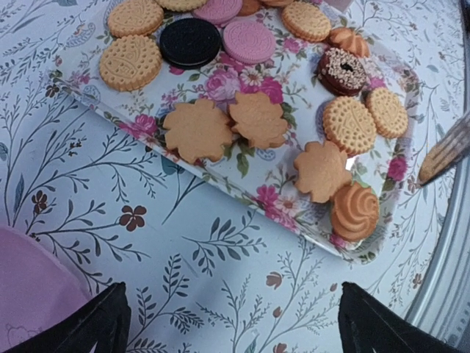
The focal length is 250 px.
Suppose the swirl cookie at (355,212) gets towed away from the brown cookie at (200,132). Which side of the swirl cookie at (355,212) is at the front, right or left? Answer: right
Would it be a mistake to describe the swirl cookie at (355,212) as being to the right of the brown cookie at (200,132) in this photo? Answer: no
